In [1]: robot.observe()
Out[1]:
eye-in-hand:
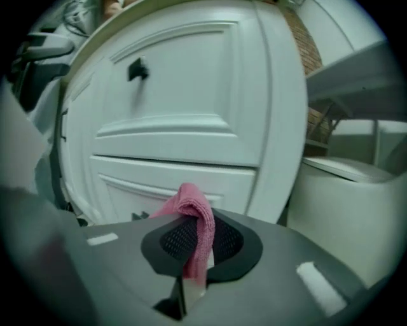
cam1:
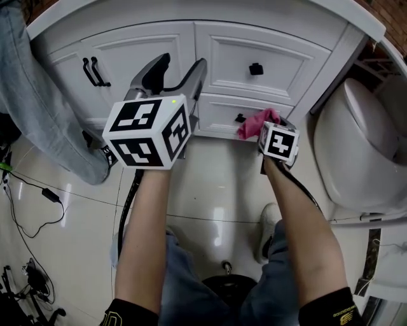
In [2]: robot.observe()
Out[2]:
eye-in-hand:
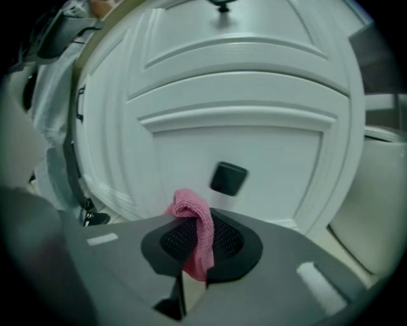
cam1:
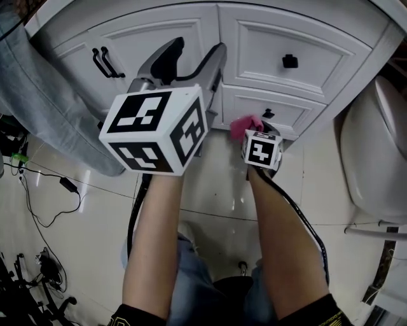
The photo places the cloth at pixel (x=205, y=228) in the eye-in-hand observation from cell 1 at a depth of 8.4cm.
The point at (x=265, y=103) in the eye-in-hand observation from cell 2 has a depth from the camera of 6.8cm.
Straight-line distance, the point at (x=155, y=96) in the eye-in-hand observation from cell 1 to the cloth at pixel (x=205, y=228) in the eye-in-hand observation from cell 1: 15.5cm.
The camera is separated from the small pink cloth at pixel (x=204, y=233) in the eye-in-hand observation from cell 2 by 8.3cm.
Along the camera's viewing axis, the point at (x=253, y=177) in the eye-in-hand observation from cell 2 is 9.8cm out.
